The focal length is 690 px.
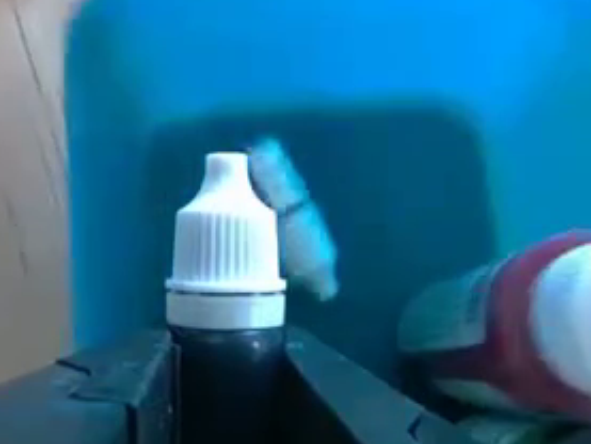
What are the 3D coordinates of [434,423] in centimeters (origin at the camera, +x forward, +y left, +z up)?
(7.6, -1.4, -2.1)

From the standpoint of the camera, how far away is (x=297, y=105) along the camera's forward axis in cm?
22.5

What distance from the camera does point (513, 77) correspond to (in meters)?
0.203

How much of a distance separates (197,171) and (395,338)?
78 mm

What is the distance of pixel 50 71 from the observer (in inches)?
8.67

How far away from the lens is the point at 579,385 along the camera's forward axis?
0.424ft

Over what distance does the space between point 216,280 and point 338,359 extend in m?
0.019

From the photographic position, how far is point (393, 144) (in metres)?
0.225

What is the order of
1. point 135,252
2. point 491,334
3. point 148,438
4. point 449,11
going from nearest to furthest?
point 148,438 < point 491,334 < point 449,11 < point 135,252

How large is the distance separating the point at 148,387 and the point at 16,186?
156 millimetres

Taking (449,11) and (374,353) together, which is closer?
(449,11)

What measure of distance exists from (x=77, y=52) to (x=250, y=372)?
0.323ft

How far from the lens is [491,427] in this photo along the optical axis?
16.4 cm

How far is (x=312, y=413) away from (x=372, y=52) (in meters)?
0.145

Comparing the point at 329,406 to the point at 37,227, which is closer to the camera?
the point at 329,406

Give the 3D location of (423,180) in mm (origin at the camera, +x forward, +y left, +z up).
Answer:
(224, -38, 13)

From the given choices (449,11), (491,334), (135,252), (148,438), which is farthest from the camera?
(135,252)

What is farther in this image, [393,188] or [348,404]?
[393,188]

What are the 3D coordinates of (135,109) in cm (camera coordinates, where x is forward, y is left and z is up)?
(20.5, 4.8, 3.4)

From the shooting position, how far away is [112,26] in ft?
0.542

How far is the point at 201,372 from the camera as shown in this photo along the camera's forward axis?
0.091 meters

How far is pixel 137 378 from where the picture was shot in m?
0.075

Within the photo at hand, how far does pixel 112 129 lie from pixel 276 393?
11.4cm
